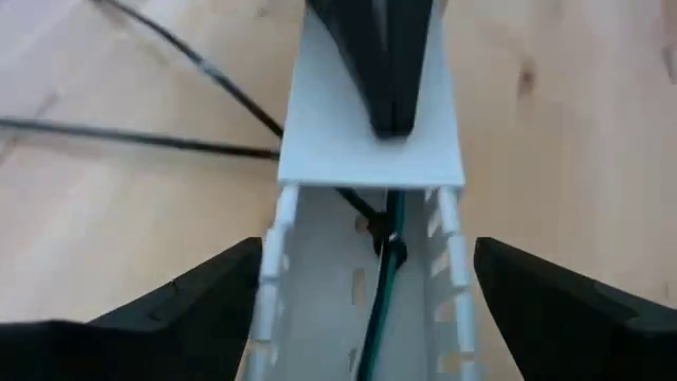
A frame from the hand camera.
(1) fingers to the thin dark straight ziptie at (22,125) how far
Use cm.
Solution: about 18.8cm
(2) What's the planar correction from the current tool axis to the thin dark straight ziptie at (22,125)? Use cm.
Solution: left: 17.0cm; up: 2.9cm
